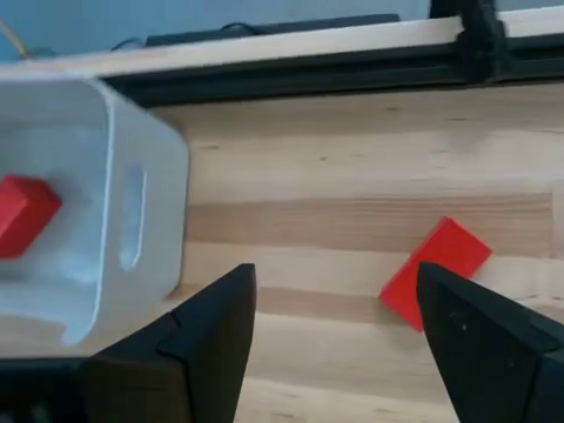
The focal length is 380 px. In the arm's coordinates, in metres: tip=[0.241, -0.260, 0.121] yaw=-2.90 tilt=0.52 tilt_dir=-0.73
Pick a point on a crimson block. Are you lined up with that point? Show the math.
Crimson block: pixel (11, 216)
Where the gripper would land: (388, 255)
Offset right in the picture ≈ -0.259 m
Offset up in the picture ≈ 0.025 m
Picture right, in the arm's axes = (cos(yaw), sin(yaw)) = (cos(-2.90), sin(-2.90)) = (-0.971, -0.239)
Picture up, in the arm's axes = (-sin(yaw), cos(yaw)) = (0.239, -0.971)
Move = offset right × picture right + offset up × picture up = -0.259 × (-0.971, -0.239) + 0.025 × (0.239, -0.971) = (0.257, 0.038) m
Target = tip + move = (0.241, -0.260) + (0.257, 0.038) = (0.498, -0.222) m
Length of the move = √(0.257² + 0.038²) = 0.260 m
Lined up (within 0.02 m)? 0.260 ≥ 0.02, so no
